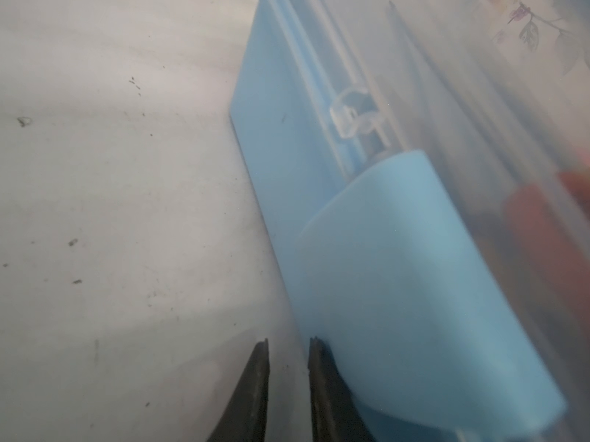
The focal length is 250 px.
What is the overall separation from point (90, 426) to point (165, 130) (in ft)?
0.367

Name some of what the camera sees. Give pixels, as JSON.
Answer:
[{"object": "orange tool handle", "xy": [553, 237]}]

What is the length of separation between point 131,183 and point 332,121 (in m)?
0.089

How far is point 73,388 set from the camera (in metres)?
0.076

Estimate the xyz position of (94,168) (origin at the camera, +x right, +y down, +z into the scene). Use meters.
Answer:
(-0.084, -0.021, 0.101)

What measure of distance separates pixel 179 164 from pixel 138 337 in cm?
7.2

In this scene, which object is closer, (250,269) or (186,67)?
(250,269)

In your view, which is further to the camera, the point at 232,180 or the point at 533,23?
the point at 533,23

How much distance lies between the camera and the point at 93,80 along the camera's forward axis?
4.55 inches

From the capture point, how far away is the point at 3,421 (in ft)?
0.221

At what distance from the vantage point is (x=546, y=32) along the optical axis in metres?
0.451

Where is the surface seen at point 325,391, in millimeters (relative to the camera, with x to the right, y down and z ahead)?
(8, 44, 69)

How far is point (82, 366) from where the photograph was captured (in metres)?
0.079

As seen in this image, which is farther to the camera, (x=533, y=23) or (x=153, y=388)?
(x=533, y=23)

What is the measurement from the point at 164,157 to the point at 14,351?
8.2cm

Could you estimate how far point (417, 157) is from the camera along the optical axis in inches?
2.41

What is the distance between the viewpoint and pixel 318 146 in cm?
7.8

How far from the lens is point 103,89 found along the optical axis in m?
0.116
